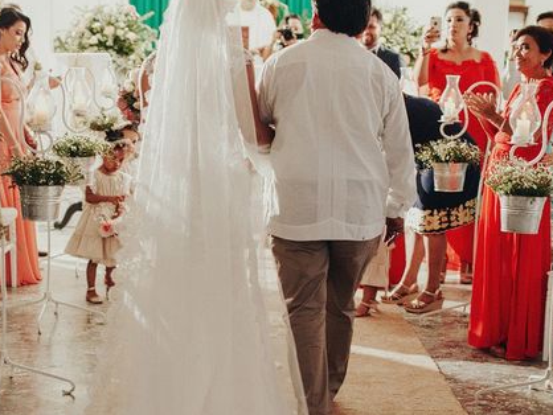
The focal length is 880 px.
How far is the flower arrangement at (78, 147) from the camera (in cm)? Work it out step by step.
Endpoints: (51, 148), (104, 145)
True size ~ 27.6 cm
Size in the image = sqrt((104 - 51)**2 + (148 - 145)**2) = 53 px
Depth = focal length * true size / size in the image = 880 * 27.6 / 53 = 458.3 cm
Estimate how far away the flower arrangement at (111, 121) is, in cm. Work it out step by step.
Endpoints: (87, 125), (128, 120)
True size ~ 25.2 cm
Size in the image = sqrt((128 - 87)**2 + (125 - 120)**2) = 41 px
Depth = focal length * true size / size in the image = 880 * 25.2 / 41 = 540.9 cm
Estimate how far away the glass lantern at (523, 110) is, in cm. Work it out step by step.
Endpoints: (521, 82), (527, 146)
True size ~ 30.4 cm
Size in the image = sqrt((527 - 521)**2 + (146 - 82)**2) = 64 px
Depth = focal length * true size / size in the image = 880 * 30.4 / 64 = 418.0 cm
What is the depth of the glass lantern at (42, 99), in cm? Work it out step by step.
Endpoints: (42, 74), (42, 131)
True size ~ 26.8 cm
Size in the image = 131 - 74 = 57 px
Depth = focal length * true size / size in the image = 880 * 26.8 / 57 = 413.8 cm
